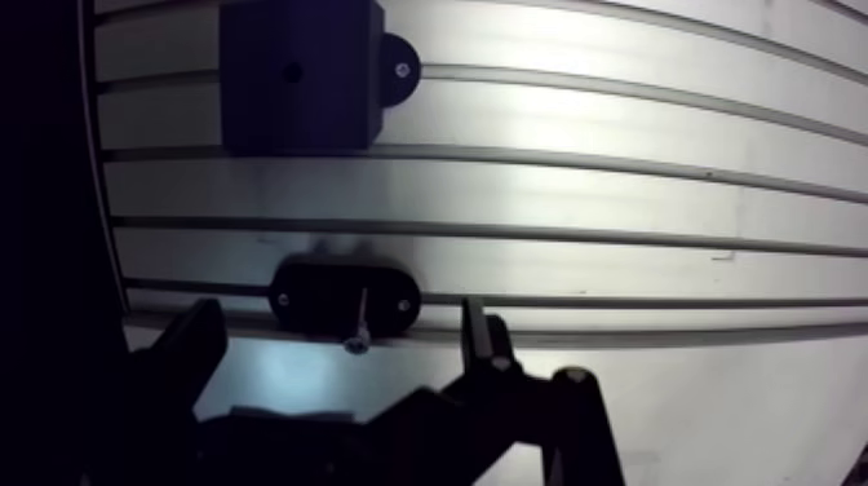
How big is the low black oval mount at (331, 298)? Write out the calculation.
Real span ≈ 10.4 cm
Edge pixels: (267, 296), (420, 301)
Span in pixels = √((420 − 267)² + (301 − 296)²) = 153 px
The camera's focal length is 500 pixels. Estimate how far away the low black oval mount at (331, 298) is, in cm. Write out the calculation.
Distance = focal length × real span ÷ span in pixels = 500 × 10.4 ÷ 153 = 34.0 cm
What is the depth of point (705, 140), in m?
0.291
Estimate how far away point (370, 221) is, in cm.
32.0
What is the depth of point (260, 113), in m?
0.221
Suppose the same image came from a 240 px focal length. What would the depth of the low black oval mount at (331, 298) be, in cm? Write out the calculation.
Distance = focal length × real span ÷ span in pixels = 240 × 10.4 ÷ 153 = 16.3 cm
